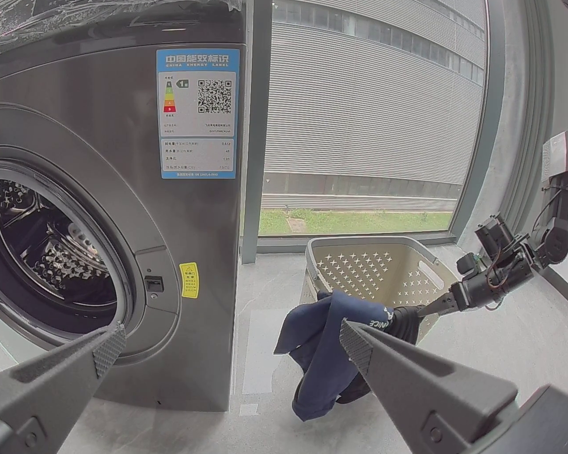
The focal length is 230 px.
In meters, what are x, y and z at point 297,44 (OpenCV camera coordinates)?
(0.094, -0.738, 0.786)

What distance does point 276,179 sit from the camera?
1063 mm

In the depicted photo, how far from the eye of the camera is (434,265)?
620 mm

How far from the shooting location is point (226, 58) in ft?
0.487

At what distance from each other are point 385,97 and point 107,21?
3.873 feet

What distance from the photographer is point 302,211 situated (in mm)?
1181

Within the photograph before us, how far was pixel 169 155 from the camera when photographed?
0.570 ft

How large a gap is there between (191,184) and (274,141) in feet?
2.777

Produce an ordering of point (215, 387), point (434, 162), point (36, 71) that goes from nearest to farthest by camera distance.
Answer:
point (36, 71)
point (215, 387)
point (434, 162)

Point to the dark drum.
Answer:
(43,244)

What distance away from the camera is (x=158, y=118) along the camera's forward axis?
156 mm

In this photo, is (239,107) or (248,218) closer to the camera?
(239,107)

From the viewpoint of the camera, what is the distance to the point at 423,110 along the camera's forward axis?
3.526 feet

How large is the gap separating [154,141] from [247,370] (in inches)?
26.24

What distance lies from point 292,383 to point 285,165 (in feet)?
2.785

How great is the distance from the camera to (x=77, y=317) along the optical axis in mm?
302

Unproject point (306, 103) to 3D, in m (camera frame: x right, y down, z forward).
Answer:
(0.116, -0.527, 0.920)

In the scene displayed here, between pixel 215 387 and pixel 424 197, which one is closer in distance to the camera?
pixel 215 387
